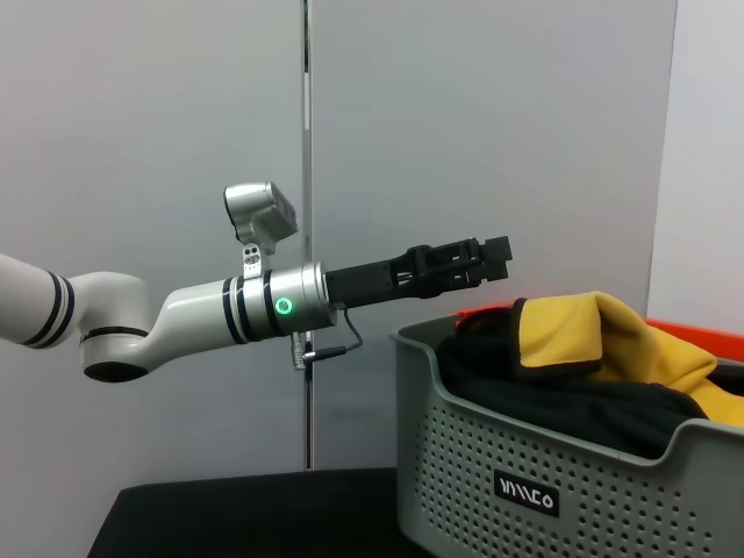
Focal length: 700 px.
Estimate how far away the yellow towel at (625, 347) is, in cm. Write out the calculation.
True span ≈ 15.6 cm
Edge pixels: (520, 319), (711, 370)
Span in the image = √((711 - 520)² + (370 - 319)²) = 198 px
Depth = focal length × true span / span in the image = 700 × 15.6 / 198 = 55.2 cm
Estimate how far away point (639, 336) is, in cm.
53.5
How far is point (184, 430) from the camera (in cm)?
74.2
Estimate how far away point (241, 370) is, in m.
0.742
